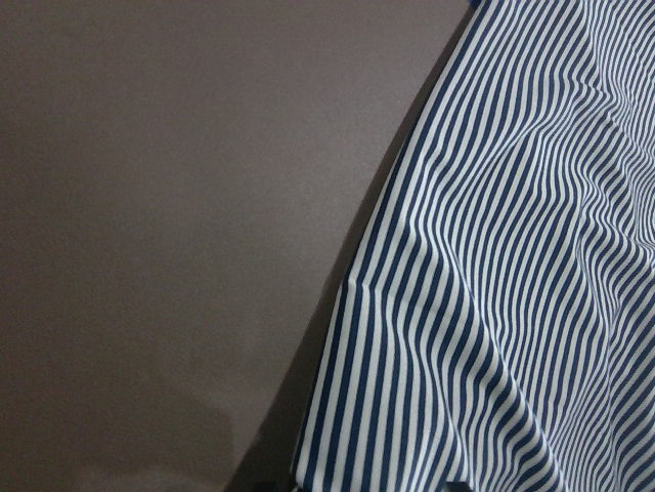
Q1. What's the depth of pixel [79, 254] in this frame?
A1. 14.5 cm, roughly.

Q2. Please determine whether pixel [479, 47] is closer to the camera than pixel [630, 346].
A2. Yep

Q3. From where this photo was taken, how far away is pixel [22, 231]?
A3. Pixel [22, 231] sits about 13.7 cm away.

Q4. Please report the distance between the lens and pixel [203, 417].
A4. Roughly 16.1 cm from the viewpoint.

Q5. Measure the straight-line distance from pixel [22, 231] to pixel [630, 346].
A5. Roughly 30.7 cm in a straight line.

